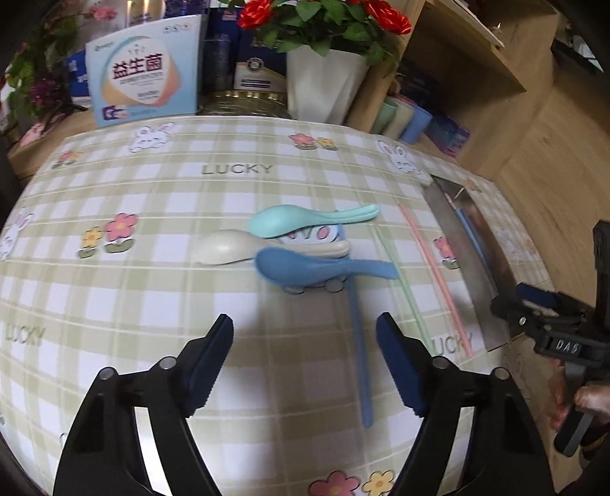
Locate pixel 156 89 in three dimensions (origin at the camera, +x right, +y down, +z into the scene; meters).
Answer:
(-0.309, -0.346, 0.330)

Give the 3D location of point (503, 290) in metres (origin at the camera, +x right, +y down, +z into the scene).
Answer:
(0.307, 0.056, 0.261)

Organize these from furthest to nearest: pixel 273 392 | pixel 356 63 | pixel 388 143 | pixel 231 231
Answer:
pixel 388 143 > pixel 356 63 > pixel 231 231 > pixel 273 392

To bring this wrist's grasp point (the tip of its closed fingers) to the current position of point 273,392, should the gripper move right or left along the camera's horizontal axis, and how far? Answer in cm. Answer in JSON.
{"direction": "left", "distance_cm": 2.2}

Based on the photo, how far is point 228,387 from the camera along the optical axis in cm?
14.7

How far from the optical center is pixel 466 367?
0.193 meters

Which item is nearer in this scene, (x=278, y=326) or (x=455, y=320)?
(x=278, y=326)

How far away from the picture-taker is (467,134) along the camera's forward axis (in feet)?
1.761

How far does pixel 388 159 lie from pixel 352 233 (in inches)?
9.31

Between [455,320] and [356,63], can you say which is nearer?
[455,320]

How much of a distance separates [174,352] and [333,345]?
0.130m

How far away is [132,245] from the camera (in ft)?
0.620

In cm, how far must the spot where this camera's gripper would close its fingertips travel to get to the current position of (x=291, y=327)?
6.2

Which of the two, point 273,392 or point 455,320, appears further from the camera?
point 455,320

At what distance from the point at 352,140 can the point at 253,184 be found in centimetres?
23.6

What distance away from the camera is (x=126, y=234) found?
193 millimetres

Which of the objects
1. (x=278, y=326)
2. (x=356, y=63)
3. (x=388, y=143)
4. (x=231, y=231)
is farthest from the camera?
(x=388, y=143)

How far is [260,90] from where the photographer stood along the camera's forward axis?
1.767 ft

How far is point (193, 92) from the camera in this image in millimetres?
369

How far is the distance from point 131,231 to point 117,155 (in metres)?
0.180

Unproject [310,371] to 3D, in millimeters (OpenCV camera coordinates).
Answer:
(5, 92, 168)

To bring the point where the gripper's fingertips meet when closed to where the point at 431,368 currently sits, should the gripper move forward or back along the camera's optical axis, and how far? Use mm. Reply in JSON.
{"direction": "back", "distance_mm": 65}

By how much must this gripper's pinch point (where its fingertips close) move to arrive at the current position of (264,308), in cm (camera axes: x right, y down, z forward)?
(-3.2, 1.0, 6.0)

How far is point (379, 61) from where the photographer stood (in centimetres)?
25.6

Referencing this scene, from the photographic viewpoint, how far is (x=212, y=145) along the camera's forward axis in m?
0.303

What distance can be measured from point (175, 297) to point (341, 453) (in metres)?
0.186

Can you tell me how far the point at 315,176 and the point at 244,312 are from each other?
8.17 inches
